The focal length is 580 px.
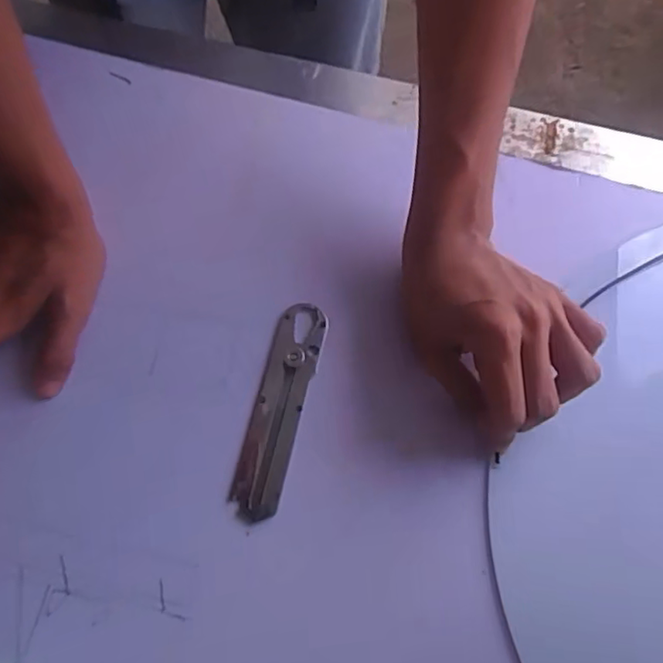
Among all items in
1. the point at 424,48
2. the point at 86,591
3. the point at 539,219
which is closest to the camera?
the point at 86,591

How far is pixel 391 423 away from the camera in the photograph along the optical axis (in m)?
0.343

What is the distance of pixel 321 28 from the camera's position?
0.604 metres

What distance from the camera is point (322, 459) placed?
0.335 m

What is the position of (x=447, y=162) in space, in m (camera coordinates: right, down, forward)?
(0.063, -0.091, 0.326)

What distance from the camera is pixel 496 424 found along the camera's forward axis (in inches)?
12.26

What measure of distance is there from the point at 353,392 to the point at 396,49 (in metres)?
0.668

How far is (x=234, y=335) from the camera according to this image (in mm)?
354

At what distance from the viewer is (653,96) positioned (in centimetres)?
163.2

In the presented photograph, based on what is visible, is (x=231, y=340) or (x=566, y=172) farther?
(x=566, y=172)

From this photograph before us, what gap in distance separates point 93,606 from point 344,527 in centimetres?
14.2

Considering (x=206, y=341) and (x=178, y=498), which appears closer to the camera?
(x=178, y=498)

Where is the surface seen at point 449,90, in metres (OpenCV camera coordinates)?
(0.062, -0.127, 0.321)

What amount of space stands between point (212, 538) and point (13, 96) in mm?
250

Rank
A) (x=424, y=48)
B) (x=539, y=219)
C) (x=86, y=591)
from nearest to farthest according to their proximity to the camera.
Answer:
1. (x=86, y=591)
2. (x=424, y=48)
3. (x=539, y=219)

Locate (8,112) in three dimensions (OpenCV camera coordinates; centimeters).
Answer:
(-16.1, -10.8, 28.9)

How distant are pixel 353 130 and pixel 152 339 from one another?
200 mm

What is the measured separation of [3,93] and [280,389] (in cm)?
20.6

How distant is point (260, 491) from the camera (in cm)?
31.7

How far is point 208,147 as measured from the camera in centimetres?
40.2

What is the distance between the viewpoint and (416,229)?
1.126ft

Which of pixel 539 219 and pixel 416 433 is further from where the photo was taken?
pixel 539 219

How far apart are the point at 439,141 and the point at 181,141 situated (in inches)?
7.16
